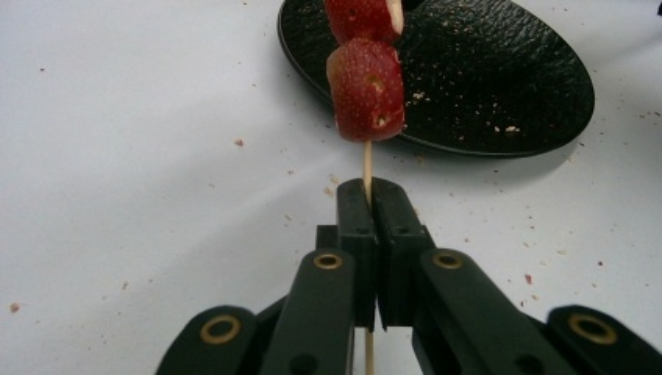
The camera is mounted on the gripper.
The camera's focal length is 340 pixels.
> For this image, determine the depth of point [595, 35]. Use a full sentence.
From the viewpoint of this photo, point [595, 35] is 31.3 cm away.
> Compute the depth of point [219, 96] in camera coordinates. Use a full sentence.
From where the picture was taken, point [219, 96] is about 19.5 cm away.
> Could you check which is nearer to the camera, point [156, 196] or point [520, 203]? Use a full sentence.
Weighing point [156, 196] against point [520, 203] for camera distance, the nearer is point [156, 196].
> Pick the nearer of point [117, 280] and point [473, 128]. Use a full sentence.
Looking at point [117, 280] and point [473, 128], the camera sits closer to point [117, 280].
> What's the depth to point [30, 149]? Use a full sentence.
The depth of point [30, 149] is 15.6 cm.
> If you measured straight from point [30, 149] to point [117, 280] with a ruler, what would you get? Use a full sentence.
The segment joining point [30, 149] and point [117, 280] has a length of 8.4 cm.
